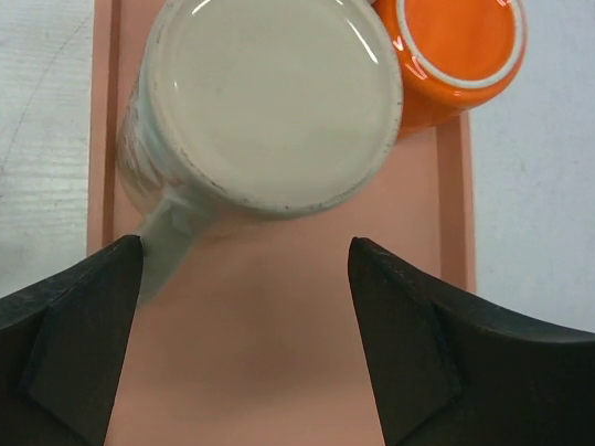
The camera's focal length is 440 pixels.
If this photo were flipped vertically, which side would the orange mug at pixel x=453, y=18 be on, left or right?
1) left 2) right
2) right

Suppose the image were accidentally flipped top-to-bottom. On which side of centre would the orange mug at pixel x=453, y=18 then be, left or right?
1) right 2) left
1) right

